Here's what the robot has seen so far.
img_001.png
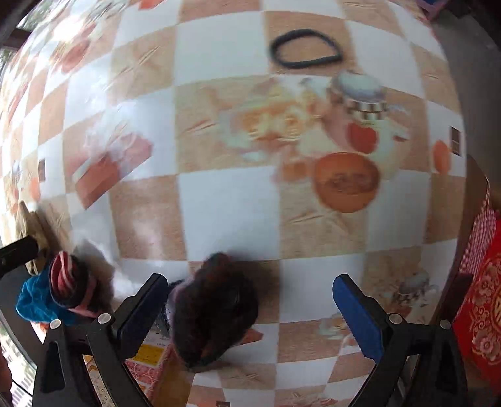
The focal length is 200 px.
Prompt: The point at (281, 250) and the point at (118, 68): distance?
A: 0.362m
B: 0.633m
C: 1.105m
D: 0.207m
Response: D

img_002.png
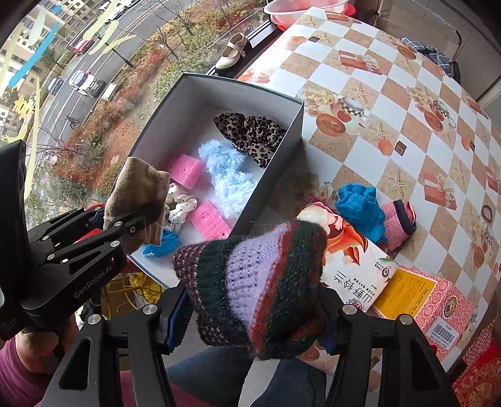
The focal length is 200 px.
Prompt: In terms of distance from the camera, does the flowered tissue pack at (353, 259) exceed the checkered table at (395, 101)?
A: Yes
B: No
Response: B

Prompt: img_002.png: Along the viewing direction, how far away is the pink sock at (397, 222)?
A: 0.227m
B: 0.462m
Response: A

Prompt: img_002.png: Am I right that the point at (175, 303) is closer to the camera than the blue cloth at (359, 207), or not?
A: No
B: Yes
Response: B

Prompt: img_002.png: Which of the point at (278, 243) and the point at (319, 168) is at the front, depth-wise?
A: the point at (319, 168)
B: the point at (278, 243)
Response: B

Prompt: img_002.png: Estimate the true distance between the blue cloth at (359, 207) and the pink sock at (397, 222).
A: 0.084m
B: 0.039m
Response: A

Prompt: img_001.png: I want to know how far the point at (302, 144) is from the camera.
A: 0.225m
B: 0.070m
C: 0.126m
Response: C

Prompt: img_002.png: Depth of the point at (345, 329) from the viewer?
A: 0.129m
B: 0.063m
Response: B

